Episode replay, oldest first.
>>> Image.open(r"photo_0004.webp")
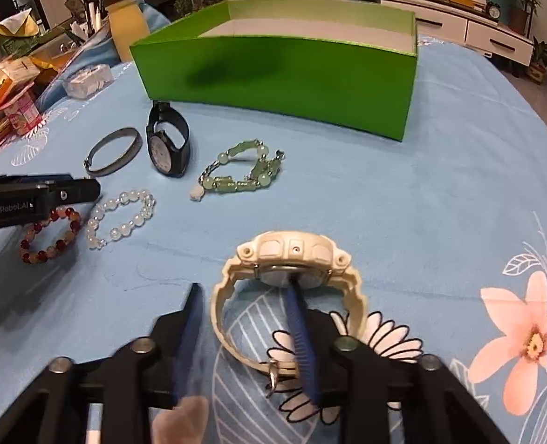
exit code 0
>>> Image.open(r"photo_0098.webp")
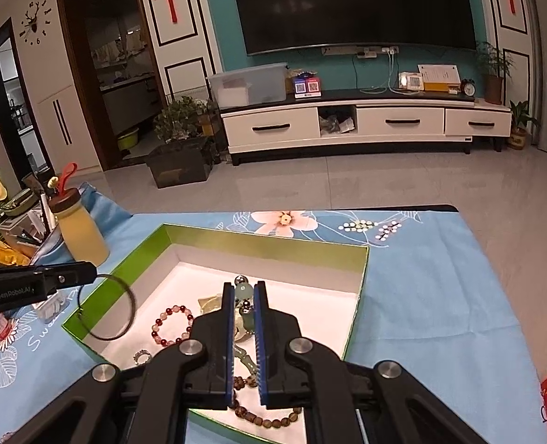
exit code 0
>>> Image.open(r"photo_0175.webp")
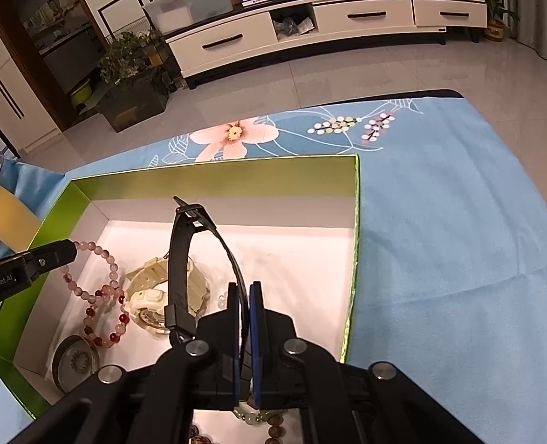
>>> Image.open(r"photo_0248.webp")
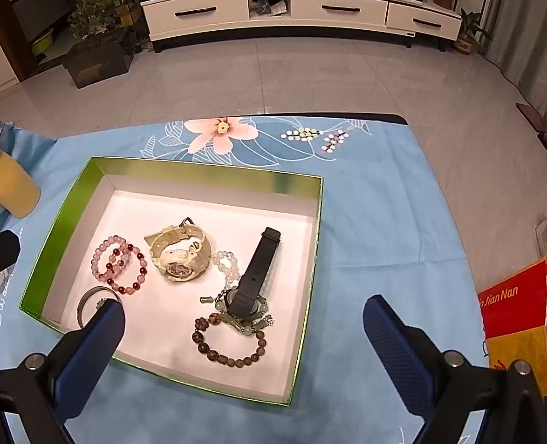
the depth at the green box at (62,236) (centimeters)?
25.9 cm

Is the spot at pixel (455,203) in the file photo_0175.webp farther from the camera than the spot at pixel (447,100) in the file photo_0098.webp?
no

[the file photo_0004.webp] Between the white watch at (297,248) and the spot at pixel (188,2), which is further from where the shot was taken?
the spot at pixel (188,2)

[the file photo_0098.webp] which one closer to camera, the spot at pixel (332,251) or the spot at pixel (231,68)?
the spot at pixel (332,251)

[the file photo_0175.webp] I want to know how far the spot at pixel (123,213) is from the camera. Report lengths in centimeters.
27.1 cm

